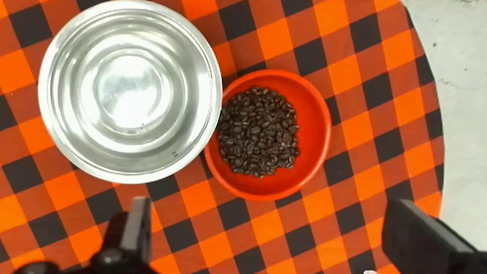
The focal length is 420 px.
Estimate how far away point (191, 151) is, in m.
0.454
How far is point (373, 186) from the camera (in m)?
0.606
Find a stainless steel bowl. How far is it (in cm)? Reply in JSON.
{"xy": [131, 93], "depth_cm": 47.3}
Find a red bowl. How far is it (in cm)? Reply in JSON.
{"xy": [313, 122], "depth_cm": 54.2}
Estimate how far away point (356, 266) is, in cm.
63.3
